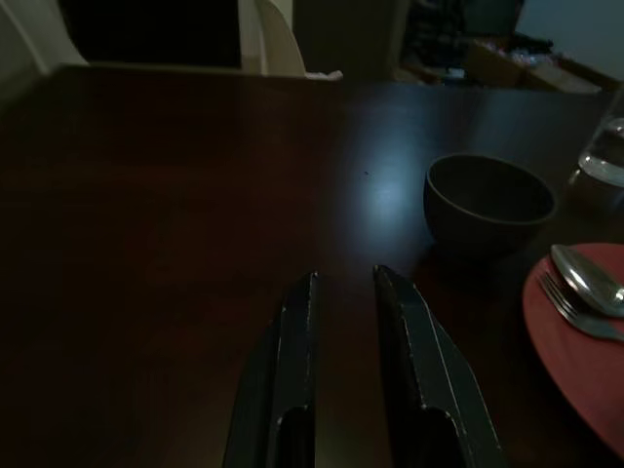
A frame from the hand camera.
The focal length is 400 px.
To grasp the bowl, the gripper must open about 85 millimeters.
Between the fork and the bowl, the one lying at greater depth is the bowl.
